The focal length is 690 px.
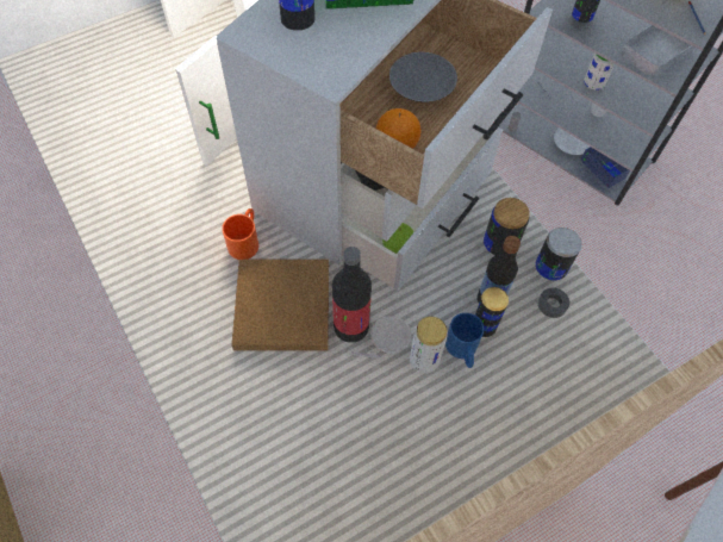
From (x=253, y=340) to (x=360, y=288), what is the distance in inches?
11.26

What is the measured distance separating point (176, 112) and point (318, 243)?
565mm

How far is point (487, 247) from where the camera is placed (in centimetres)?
156.1

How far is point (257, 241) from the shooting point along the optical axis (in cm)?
155.2

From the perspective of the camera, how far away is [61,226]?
260.5 cm

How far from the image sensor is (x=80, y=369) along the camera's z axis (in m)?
2.321

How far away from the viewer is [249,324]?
1442 millimetres

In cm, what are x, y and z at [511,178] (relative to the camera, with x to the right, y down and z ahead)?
(59.6, -36.8, 275.3)

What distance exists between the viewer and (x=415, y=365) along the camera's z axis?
140.5 centimetres

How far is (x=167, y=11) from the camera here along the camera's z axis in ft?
5.990

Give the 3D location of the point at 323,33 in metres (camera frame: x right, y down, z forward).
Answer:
(-0.065, -0.406, 1.183)

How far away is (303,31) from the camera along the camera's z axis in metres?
1.186

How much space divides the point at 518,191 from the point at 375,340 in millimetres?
1474

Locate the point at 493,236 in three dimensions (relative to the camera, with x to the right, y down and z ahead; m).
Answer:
(0.289, -0.075, 1.514)

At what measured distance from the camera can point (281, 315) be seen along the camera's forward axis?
145.4 centimetres
